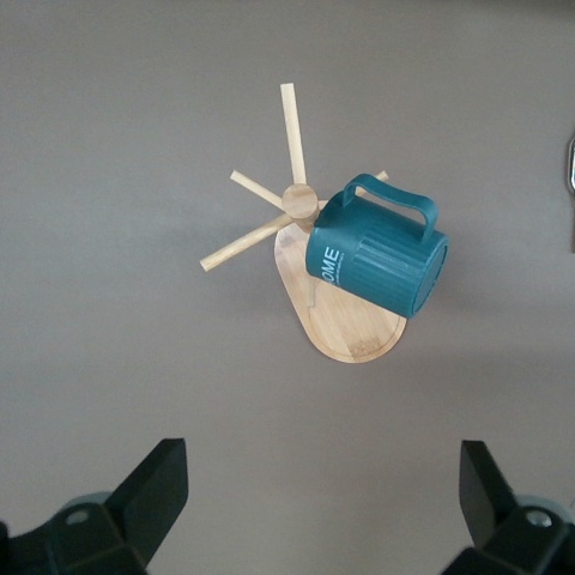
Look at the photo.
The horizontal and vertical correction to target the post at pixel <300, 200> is 3 cm to the left and 11 cm up.
